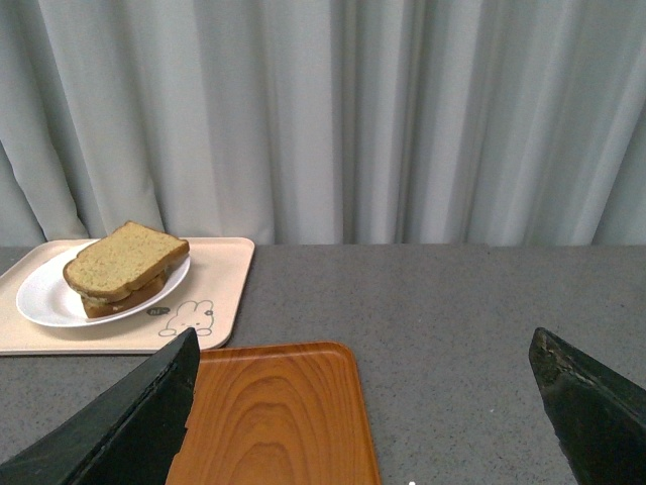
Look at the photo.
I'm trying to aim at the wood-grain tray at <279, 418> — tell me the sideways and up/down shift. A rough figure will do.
Relative to where the gripper currently aims, the wood-grain tray at <279, 418> lies 5 cm to the left and 28 cm down.

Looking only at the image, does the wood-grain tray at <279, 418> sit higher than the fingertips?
No.

